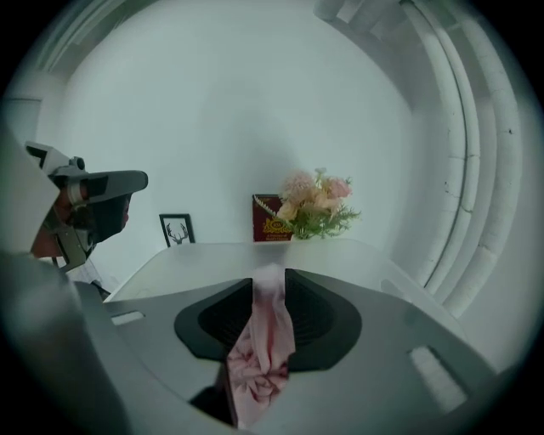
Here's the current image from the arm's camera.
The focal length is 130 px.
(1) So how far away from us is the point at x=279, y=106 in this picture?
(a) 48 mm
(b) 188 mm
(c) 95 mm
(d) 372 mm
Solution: (d)
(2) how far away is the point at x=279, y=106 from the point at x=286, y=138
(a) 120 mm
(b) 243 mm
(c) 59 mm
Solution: (a)
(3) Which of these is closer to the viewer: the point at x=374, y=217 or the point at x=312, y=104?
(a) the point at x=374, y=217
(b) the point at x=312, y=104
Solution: (b)
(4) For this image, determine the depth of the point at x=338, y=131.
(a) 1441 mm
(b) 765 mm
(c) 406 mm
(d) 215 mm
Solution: (c)
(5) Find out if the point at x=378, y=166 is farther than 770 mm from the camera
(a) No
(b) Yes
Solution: (a)
